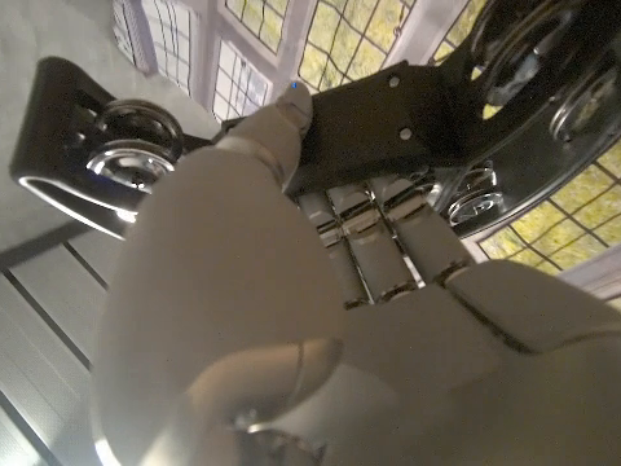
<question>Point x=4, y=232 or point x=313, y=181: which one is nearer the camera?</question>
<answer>Point x=313, y=181 is nearer the lens.</answer>
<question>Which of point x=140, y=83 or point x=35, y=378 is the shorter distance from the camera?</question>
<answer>Point x=35, y=378, I think.</answer>
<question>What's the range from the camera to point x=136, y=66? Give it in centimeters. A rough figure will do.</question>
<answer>I'd estimate 106 centimeters.</answer>
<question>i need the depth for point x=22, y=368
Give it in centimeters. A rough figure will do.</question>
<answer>I'd say 95 centimeters.</answer>
